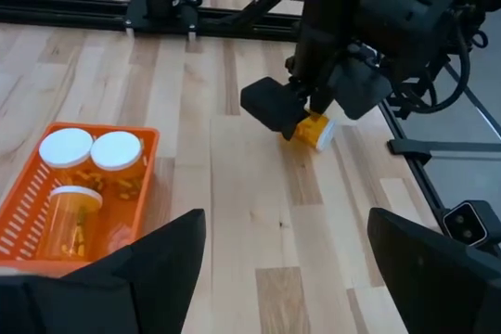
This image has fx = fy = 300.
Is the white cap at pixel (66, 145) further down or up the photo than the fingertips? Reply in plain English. The white cap at pixel (66, 145) is further up in the photo.
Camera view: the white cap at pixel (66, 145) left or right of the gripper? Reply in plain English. Compared with the jaws, the white cap at pixel (66, 145) is off to the left.
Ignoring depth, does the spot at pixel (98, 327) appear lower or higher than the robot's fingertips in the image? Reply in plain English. The spot at pixel (98, 327) is lower in the image.
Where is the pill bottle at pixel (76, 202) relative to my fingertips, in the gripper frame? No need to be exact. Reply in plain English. In the gripper's own frame, the offset from the fingertips to the pill bottle at pixel (76, 202) is 18 centimeters to the left, 7 centimeters down and 15 centimeters forward.
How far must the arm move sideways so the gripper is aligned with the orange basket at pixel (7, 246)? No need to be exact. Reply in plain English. I need to move sideways to line up with the orange basket, and the move is 22 centimeters to the left.
